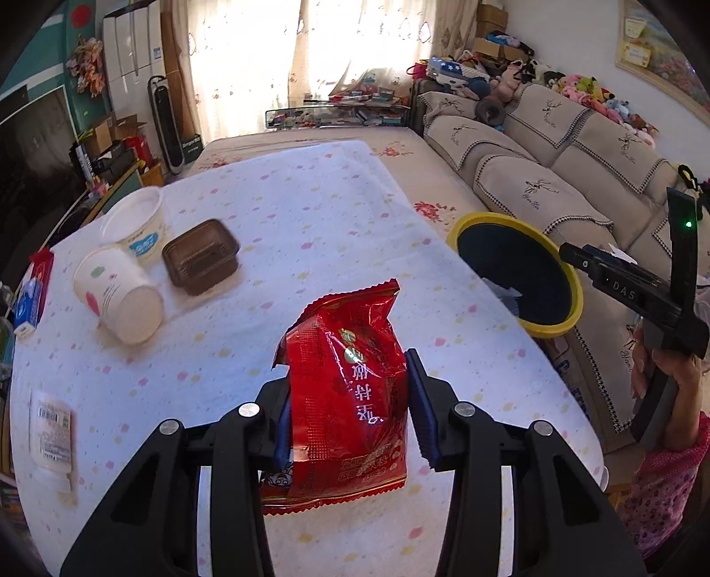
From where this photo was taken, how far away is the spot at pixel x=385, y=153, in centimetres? 164.5 centimetres
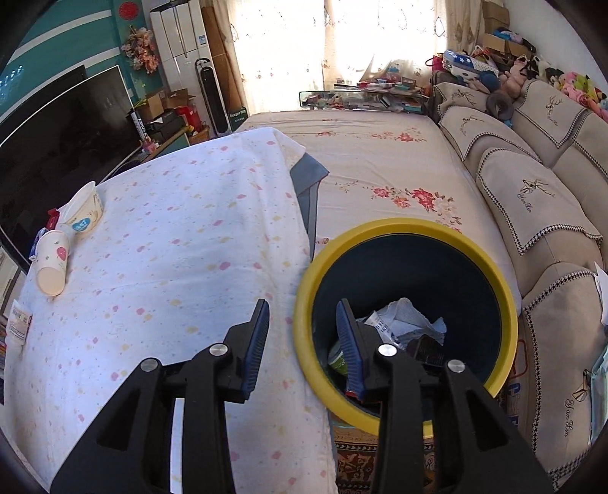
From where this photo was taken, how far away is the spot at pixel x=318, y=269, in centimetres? 22.6 centimetres
